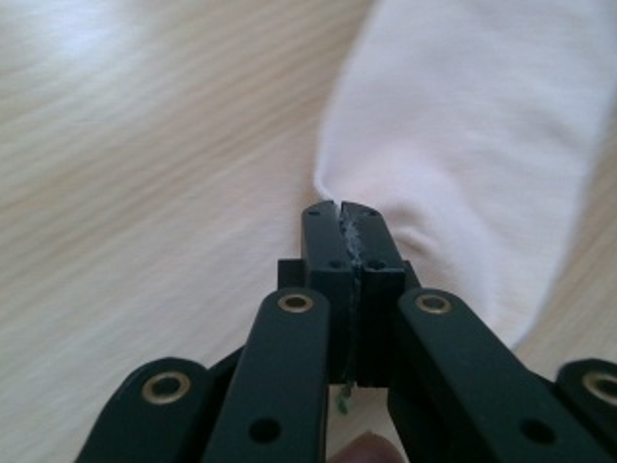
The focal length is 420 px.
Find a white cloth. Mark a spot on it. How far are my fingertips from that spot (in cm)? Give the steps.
Where the fingertips would meet: pixel (332, 259), depth ≈ 11.4 cm
White cloth: pixel (482, 81), depth ≈ 15.2 cm
Ahead = object depth - fingertip depth = 15.2 - 11.4 = 3.8 cm
Right of the fingertips ≈ 5.8 cm
Down from the fingertips ≈ -6.2 cm
Distance = sqrt(ahead^2 + right^2 + down^2) = sqrt(3.8^2 + 5.8^2 + (-6.2)^2) = 9.3 cm
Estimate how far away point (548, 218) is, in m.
0.132
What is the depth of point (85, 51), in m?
0.147
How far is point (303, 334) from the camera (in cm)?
6.4
